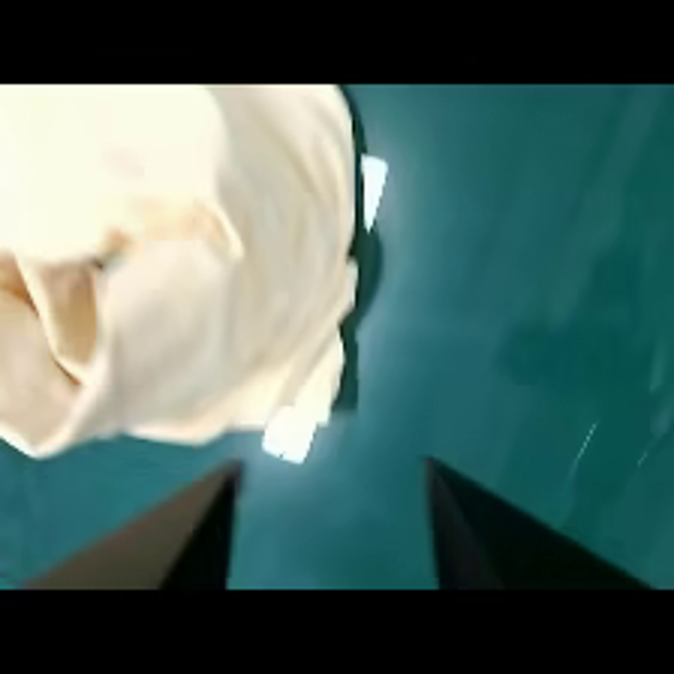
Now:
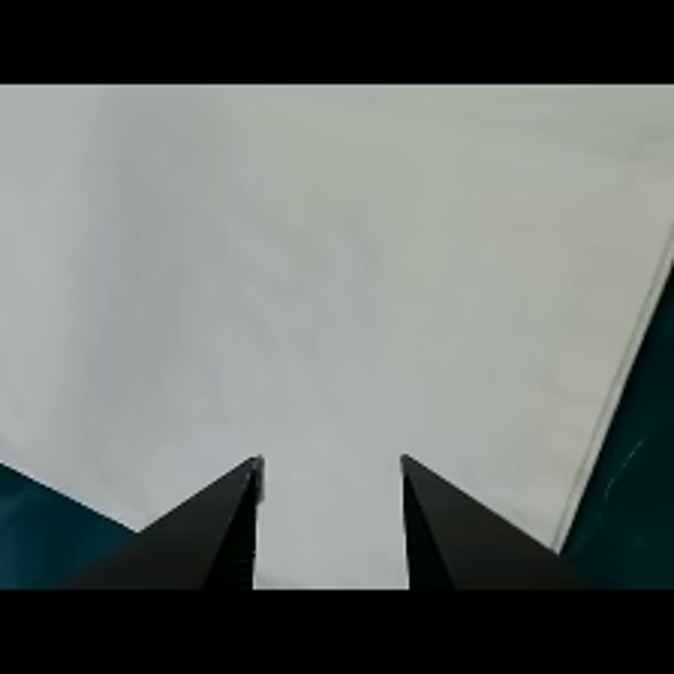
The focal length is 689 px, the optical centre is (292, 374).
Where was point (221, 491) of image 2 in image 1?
on the gripper
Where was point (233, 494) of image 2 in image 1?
on the gripper
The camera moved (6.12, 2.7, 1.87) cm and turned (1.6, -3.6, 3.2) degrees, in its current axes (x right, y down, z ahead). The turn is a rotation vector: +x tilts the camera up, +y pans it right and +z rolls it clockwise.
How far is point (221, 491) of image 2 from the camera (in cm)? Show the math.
Same point in image 1: it moves with the camera, so can't triangulate
Estimated depth ≈ 14.4 cm
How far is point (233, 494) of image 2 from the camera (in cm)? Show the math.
Same point in image 1: it moves with the camera, so can't triangulate
Estimated depth ≈ 14.2 cm
